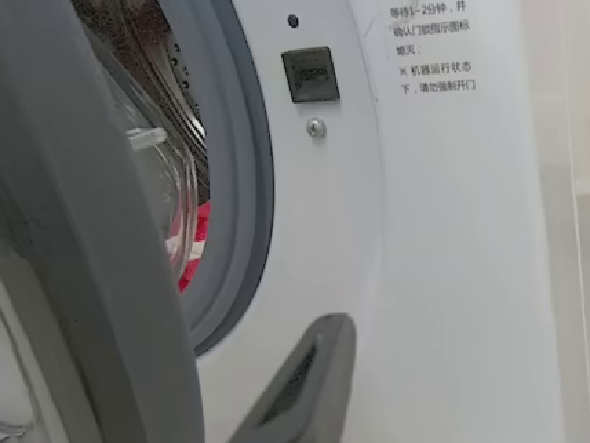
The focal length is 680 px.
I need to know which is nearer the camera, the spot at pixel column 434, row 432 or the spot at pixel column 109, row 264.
spot at pixel column 109, row 264
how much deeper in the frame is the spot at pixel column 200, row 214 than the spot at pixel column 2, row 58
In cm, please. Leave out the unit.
30
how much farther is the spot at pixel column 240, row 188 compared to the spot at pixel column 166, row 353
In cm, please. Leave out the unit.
13
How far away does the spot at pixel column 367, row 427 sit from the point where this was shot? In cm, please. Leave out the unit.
34
